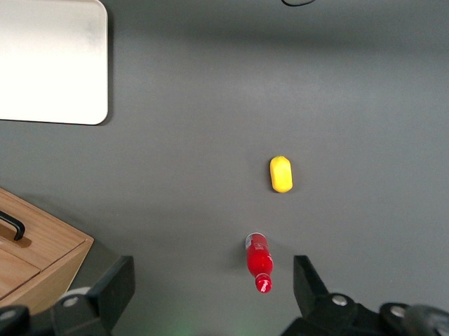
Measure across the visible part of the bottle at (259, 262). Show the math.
Real span ≈ 5.1 cm
Opposite edges: (247, 266), (271, 259)
Span in pixels = √((271 − 247)² + (266 − 259)²) = 25 px
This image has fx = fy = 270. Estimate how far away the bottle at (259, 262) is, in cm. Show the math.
Distance = focal length × real span / span in pixels = 270 × 5.1 / 25 = 55.1 cm
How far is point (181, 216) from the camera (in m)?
0.648
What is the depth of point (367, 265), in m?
0.664
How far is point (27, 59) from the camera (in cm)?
59.8
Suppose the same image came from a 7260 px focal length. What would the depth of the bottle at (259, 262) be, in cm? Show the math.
Distance = focal length × real span / span in pixels = 7260 × 5.1 / 25 = 1481.0 cm
